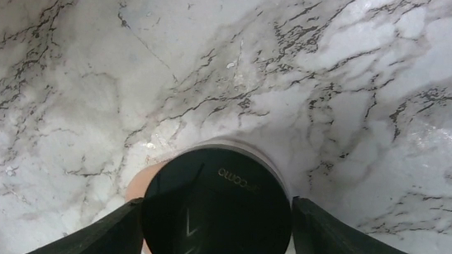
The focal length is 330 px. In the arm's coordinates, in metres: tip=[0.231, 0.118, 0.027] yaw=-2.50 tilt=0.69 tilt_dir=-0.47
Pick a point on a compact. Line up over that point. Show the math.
Compact: at (215, 228)
Spot straight below the gripper: (220, 207)
Error right in the image: about 0.005 m
Error up in the image: about -0.002 m
Image right, in the arm's axes = (cos(yaw), sin(yaw)) = (cos(-2.50), sin(-2.50)) = (-0.801, -0.598)
Image up, in the arm's axes = (-sin(yaw), cos(yaw)) = (0.598, -0.801)
Move = error right * image right + error up * image up = 0.005 * (-0.801, -0.598) + (-0.002) * (0.598, -0.801) = (-0.005, -0.001) m
New position = tip + move = (0.231, 0.118) + (-0.005, -0.001) = (0.226, 0.117) m
Length of the move = sqrt((-0.005)^2 + (-0.001)^2) = 0.005 m
Lined up before the move (within 0.02 m)? 0.005 < 0.02, so yes
